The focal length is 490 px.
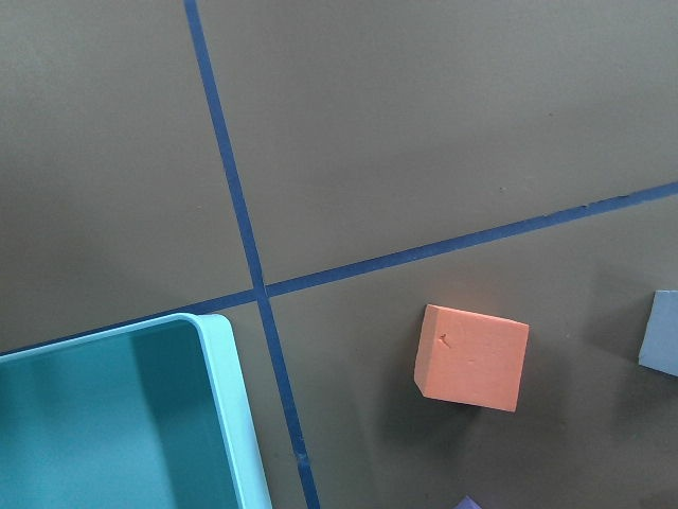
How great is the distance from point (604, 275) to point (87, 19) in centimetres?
46.4

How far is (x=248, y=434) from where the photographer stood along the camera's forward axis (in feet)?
1.172

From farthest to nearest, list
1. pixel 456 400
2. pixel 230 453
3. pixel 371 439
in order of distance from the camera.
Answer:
pixel 371 439, pixel 456 400, pixel 230 453

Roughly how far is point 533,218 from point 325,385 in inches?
8.31

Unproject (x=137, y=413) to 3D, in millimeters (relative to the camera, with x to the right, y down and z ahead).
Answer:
(-159, 122, 387)

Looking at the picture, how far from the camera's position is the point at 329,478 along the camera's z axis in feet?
1.273

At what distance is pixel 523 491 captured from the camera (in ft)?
1.269

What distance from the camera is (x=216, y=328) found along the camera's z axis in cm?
32.8

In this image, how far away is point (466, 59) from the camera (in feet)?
1.298

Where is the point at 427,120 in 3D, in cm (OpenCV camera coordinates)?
(7.0, -11.0, 39.5)

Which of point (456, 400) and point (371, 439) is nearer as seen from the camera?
point (456, 400)

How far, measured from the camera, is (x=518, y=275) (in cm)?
39.1

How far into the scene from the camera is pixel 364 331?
39.1cm

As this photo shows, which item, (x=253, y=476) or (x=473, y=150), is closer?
(x=253, y=476)

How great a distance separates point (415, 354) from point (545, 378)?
0.103 metres

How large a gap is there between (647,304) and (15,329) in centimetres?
50.4

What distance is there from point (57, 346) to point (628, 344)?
40.6 cm

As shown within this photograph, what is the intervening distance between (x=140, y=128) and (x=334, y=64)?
16.4cm

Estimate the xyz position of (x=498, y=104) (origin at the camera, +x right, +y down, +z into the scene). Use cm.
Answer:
(12.7, -12.2, 39.4)

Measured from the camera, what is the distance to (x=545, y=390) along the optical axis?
388 millimetres

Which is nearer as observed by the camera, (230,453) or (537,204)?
(230,453)

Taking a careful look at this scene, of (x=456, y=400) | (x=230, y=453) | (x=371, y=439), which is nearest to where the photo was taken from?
(x=230, y=453)

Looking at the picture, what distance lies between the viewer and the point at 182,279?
0.393 meters
